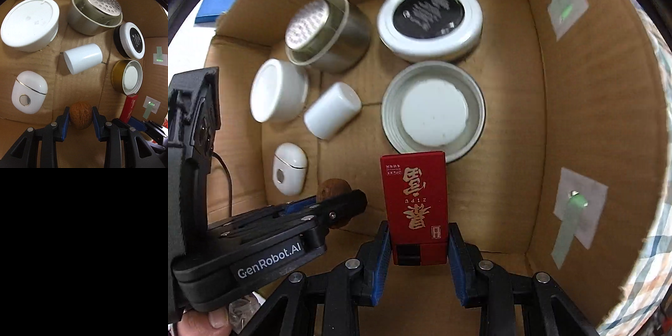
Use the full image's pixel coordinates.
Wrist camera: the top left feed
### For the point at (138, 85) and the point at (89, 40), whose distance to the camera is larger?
point at (138, 85)

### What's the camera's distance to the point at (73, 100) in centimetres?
12.7

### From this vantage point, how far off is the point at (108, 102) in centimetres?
15.2

